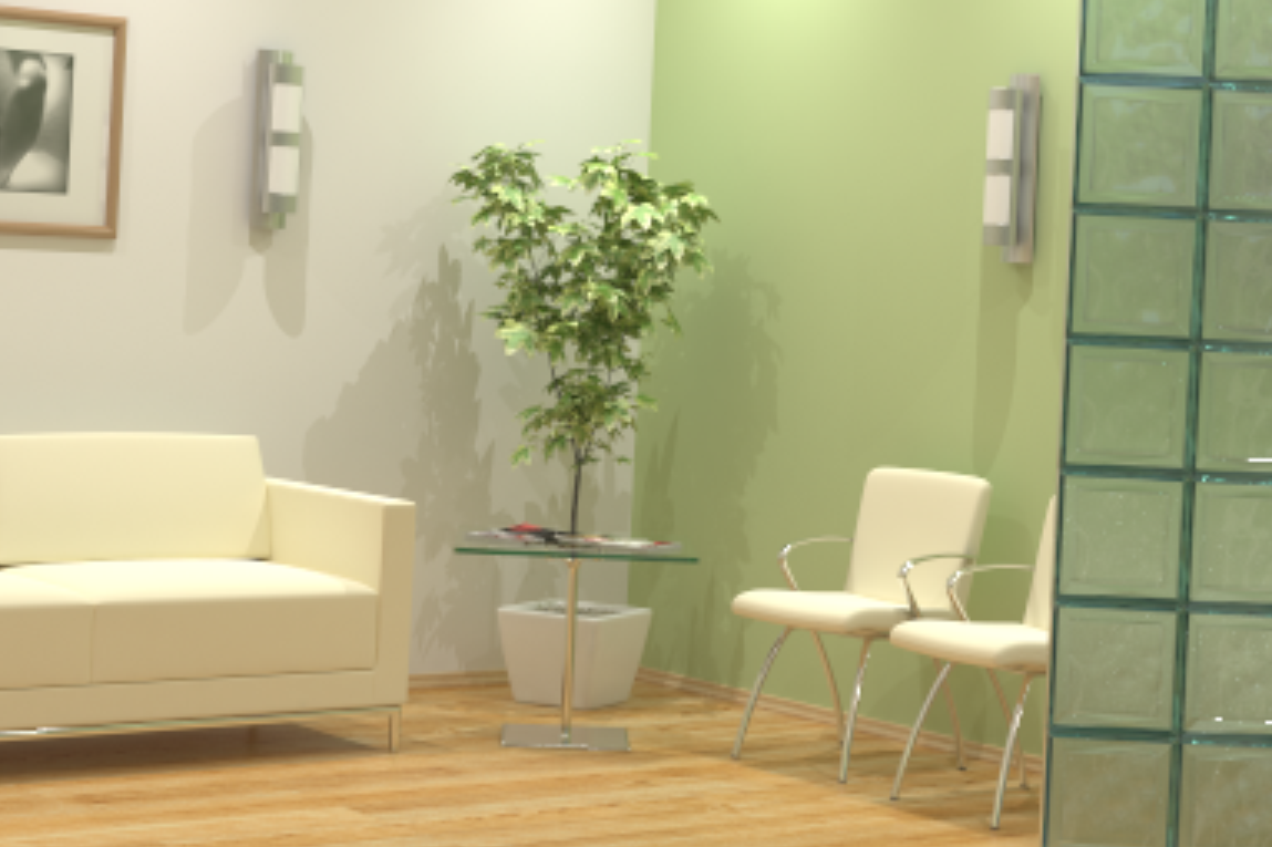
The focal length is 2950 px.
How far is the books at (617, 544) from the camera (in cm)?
904.6
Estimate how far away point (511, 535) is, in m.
9.13
